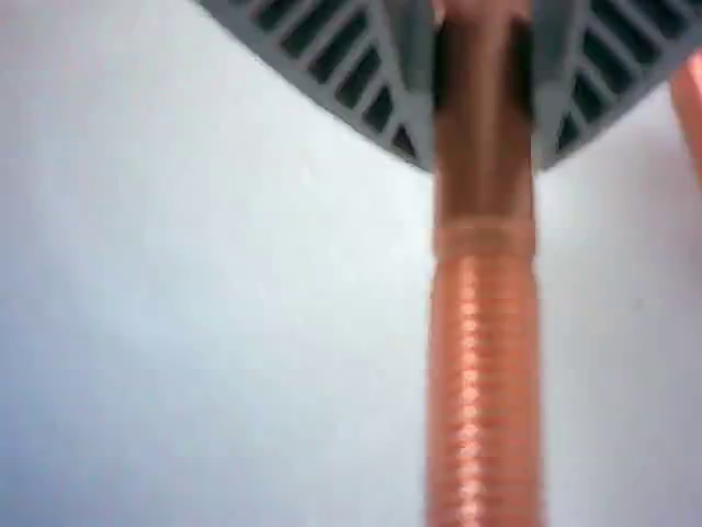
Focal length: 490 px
Prompt: distance camera the surface at (656, 189)
Measure in mm.
Response: 133 millimetres or so.

Prompt: Could you estimate how far the surface at (255, 318) is from the camera? Measure in mm.
Response: That's 156 millimetres.

Prompt: I need to know if the surface at (41, 288) is closer than 300 millimetres to the camera.
Response: Yes

Prompt: How much distance separates the camera from the surface at (610, 244)? Measure in mm.
Response: Its depth is about 143 millimetres.

Prompt: How much distance separates the camera from the surface at (646, 189)? Measure in mm.
Response: Estimated at 133 millimetres.

Prompt: How much distance separates the camera from the surface at (278, 300)? Measure in mm.
Response: 152 millimetres or so.

